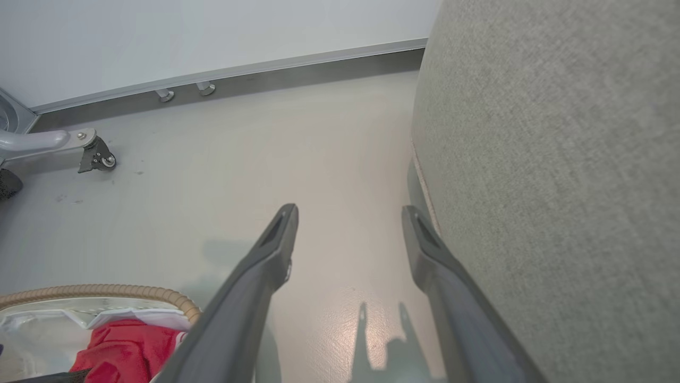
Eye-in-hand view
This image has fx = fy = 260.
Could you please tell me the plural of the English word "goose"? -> Geese.
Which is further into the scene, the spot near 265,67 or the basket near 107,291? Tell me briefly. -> The spot near 265,67 is further away.
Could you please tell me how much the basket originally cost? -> I can't tell the basket's cost from this photo.
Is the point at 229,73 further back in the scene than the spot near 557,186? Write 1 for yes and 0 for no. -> 1
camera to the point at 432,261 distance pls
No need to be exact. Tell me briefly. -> Somewhere near 79 millimeters.
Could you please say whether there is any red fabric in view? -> Yes, there is.
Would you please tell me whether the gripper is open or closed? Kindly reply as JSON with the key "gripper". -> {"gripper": "open"}
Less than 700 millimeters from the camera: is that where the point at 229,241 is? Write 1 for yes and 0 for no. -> 1
